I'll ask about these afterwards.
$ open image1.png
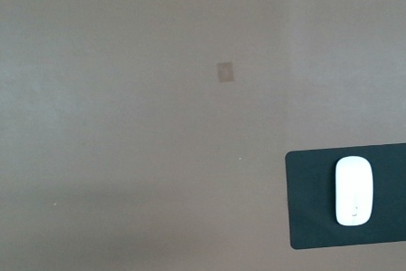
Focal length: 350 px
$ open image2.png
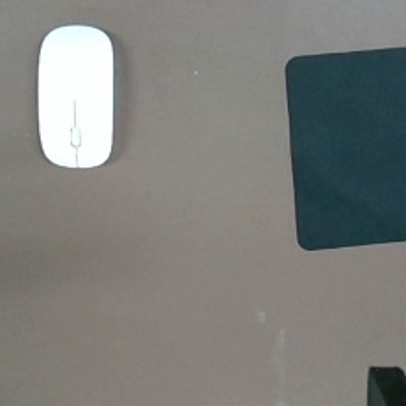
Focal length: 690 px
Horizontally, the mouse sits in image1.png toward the right.
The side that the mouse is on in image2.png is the left.
